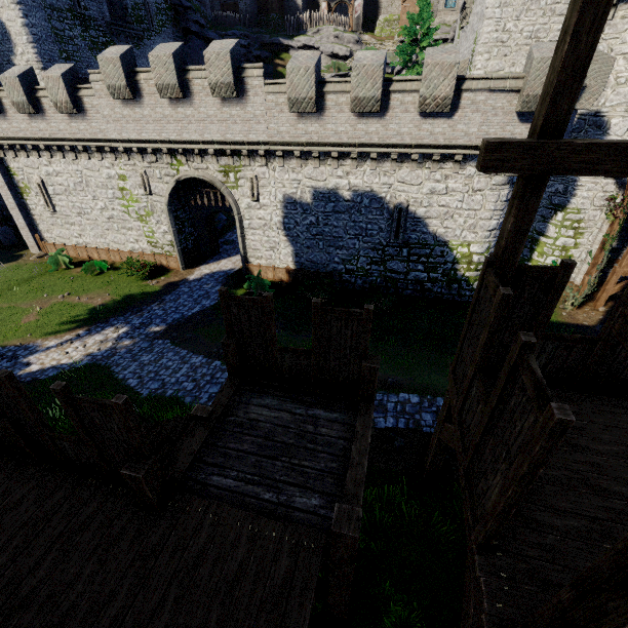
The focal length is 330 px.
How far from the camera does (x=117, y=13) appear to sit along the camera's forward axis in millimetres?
30491

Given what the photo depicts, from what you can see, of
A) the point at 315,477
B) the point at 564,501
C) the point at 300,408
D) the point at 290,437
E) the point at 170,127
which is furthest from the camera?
the point at 170,127

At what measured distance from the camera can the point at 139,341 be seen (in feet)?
55.1

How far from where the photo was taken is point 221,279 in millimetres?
22493

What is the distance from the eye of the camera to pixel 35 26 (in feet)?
78.0

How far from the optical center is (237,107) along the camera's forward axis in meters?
16.8

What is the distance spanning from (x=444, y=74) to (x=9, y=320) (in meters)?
25.4

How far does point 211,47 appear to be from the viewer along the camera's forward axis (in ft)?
50.9

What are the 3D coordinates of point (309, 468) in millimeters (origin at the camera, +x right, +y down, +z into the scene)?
(-89, 2729, 5738)

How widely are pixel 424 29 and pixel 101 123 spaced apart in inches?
1137

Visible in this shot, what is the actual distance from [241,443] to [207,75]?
1736 centimetres

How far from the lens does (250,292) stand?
68.7 ft

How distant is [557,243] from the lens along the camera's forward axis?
823 inches

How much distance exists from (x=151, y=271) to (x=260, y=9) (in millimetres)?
49164

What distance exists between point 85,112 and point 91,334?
12.8m

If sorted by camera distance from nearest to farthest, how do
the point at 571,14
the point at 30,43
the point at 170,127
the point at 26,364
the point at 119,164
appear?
the point at 571,14 → the point at 26,364 → the point at 170,127 → the point at 119,164 → the point at 30,43

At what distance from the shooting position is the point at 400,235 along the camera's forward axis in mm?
18667

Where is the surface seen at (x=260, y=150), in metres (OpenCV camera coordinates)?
(-2.93, -8.79, 17.79)

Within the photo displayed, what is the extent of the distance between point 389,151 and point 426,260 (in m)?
6.33

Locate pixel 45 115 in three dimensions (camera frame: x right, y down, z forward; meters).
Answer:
(-16.05, -11.82, 19.51)

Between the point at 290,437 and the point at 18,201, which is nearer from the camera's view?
the point at 290,437
